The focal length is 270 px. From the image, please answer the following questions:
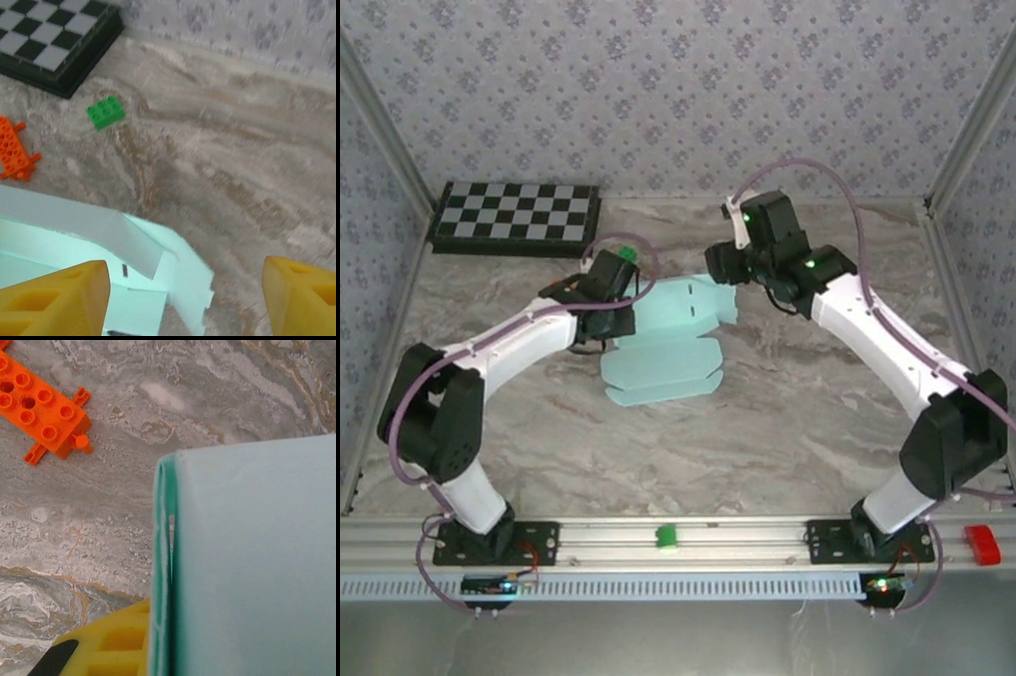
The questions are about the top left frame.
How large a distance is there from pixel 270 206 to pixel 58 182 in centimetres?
28.1

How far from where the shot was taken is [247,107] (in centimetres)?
40.4

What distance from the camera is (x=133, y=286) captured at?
254 millimetres

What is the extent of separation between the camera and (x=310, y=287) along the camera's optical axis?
67 mm

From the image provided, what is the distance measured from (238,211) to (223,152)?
85mm

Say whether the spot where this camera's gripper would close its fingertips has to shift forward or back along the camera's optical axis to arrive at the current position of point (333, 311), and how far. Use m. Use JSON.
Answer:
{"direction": "back", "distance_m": 0.036}

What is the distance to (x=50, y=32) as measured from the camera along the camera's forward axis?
44.7cm

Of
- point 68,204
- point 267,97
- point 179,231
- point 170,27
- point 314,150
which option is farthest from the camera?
point 170,27

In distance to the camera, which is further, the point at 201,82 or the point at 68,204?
the point at 201,82

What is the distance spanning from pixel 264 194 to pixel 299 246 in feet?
0.241

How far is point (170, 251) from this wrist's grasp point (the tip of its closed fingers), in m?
0.117

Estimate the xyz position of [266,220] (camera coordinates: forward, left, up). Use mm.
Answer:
(331, -122, -65)

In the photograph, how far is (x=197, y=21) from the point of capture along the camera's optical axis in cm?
44.5

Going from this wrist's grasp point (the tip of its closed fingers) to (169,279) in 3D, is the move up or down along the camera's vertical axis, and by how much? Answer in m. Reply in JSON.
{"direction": "down", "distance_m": 0.059}

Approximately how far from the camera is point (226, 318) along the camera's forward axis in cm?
29.1

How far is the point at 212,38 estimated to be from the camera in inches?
18.07

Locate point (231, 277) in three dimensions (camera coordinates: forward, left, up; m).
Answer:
(0.308, -0.073, -0.125)

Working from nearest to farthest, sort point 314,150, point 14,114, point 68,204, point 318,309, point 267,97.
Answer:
point 318,309, point 68,204, point 314,150, point 267,97, point 14,114

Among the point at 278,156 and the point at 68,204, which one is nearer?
the point at 68,204

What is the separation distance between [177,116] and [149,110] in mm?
45

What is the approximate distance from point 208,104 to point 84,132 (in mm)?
189

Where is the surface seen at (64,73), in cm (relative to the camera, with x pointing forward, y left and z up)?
(41.2, 15.3, 13.9)

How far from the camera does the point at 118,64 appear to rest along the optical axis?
18.18 inches

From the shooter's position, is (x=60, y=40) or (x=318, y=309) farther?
(x=60, y=40)

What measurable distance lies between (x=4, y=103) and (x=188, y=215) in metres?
0.345

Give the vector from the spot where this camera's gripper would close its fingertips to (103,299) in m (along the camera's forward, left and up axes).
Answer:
(-0.002, 0.027, -0.008)

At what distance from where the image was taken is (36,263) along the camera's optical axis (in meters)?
0.275
